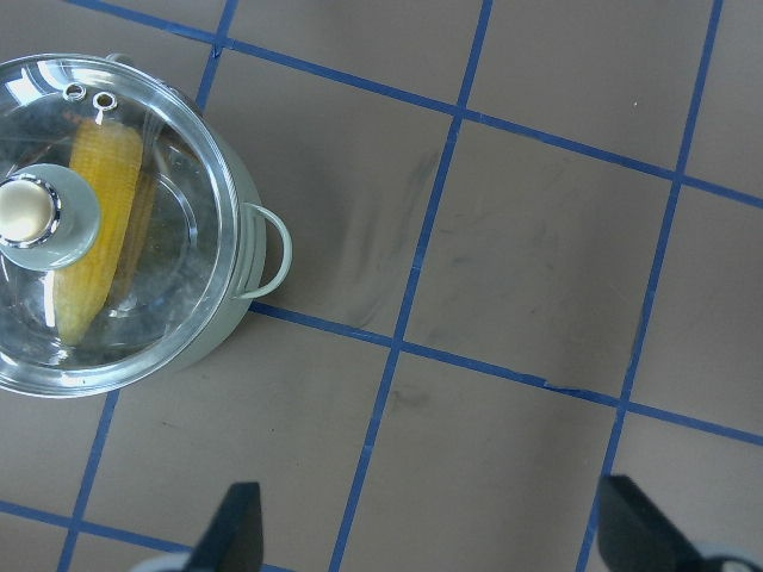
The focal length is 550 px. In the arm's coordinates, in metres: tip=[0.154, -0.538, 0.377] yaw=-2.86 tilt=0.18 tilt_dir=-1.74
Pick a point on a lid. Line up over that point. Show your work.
Lid: at (121, 207)
Going straight down, the gripper lands at: (368, 373)
Offset right in the picture ≈ -0.197 m
Offset up in the picture ≈ 0.141 m
Picture right, in the arm's axes = (cos(yaw), sin(yaw)) = (cos(-2.86), sin(-2.86)) = (-0.961, -0.278)
Picture up, in the arm's axes = (-sin(yaw), cos(yaw)) = (0.278, -0.961)
Move = offset right × picture right + offset up × picture up = -0.197 × (-0.961, -0.278) + 0.141 × (0.278, -0.961) = (0.229, -0.081) m
New position = tip + move = (0.154, -0.538) + (0.229, -0.081) = (0.383, -0.619) m
Distance to move = √(0.229² + (-0.081)²) = 0.243 m
Lined up before moving (within 0.02 m)? 0.243 ≥ 0.02, so no
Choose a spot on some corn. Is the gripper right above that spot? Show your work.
Corn: at (107, 151)
Going straight down, the gripper lands at: (368, 373)
Offset right in the picture ≈ -0.205 m
Offset up in the picture ≈ 0.184 m
Picture right, in the arm's axes = (cos(yaw), sin(yaw)) = (cos(-2.86), sin(-2.86)) = (-0.961, -0.278)
Picture up, in the arm's axes = (-sin(yaw), cos(yaw)) = (0.278, -0.961)
Move = offset right × picture right + offset up × picture up = -0.205 × (-0.961, -0.278) + 0.184 × (0.278, -0.961) = (0.248, -0.120) m
New position = tip + move = (0.154, -0.538) + (0.248, -0.120) = (0.402, -0.658) m
Distance to move = √(0.248² + (-0.120)²) = 0.276 m
Lined up (within 0.02 m)? 0.276 ≥ 0.02, so no
